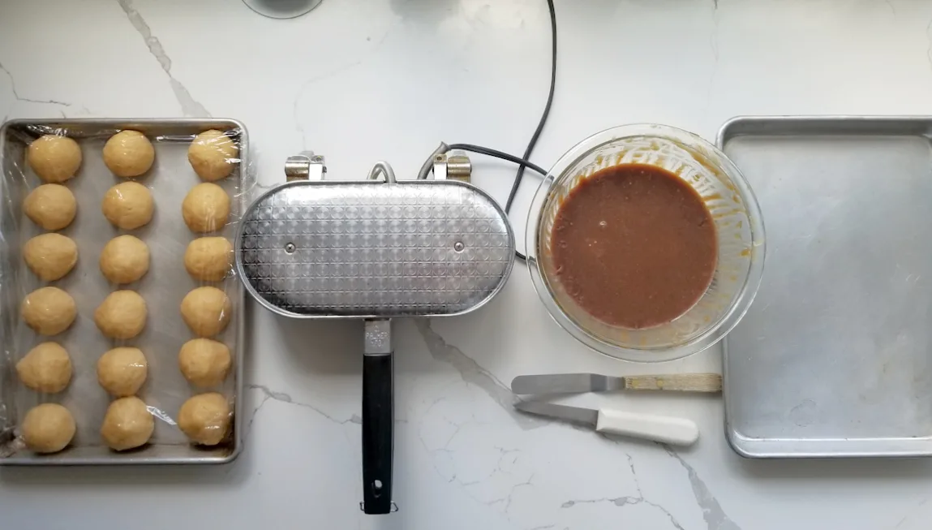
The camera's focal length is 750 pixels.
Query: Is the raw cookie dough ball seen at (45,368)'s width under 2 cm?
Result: No.
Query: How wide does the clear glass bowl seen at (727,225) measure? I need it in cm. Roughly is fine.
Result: 22 cm.
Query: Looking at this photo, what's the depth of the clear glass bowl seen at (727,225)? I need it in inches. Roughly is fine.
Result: 28 in.
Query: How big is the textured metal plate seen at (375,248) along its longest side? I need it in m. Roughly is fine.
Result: 0.25 m.
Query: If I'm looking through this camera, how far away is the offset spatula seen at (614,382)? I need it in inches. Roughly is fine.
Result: 29 in.
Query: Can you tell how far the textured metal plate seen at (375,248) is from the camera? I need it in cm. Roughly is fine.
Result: 68 cm.
